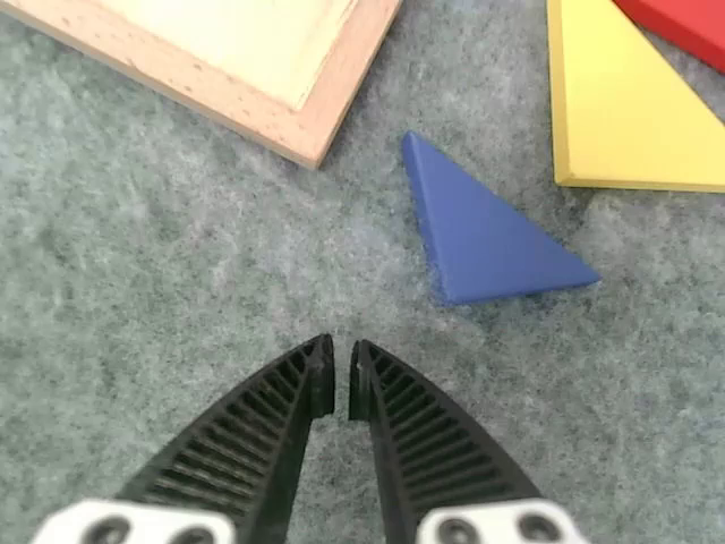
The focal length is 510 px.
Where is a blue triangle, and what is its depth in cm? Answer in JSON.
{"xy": [482, 234], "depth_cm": 14.1}
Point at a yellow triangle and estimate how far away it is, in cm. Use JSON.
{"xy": [629, 102], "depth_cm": 15.6}
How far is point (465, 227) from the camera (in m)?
0.140
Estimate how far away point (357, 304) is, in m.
0.143
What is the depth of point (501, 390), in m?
0.147
